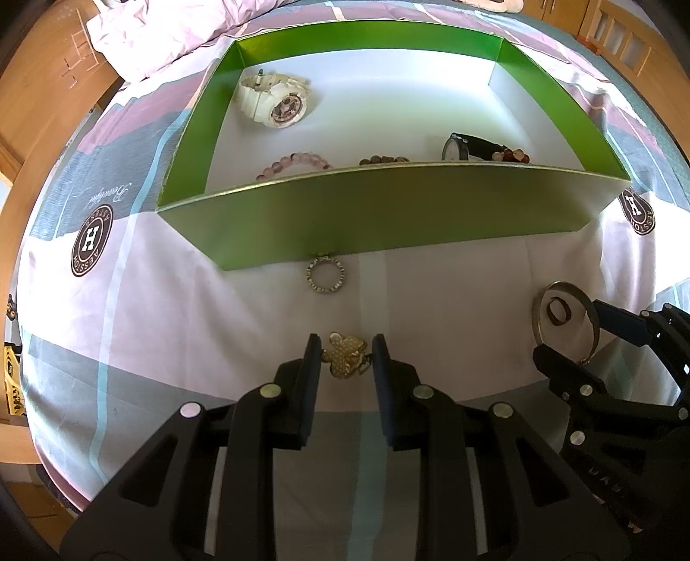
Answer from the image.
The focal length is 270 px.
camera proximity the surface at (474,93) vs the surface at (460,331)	The surface at (460,331)
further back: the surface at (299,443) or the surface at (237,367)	The surface at (237,367)
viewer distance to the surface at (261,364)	5.4 inches
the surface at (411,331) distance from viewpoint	5.5 inches
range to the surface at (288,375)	3.5 inches
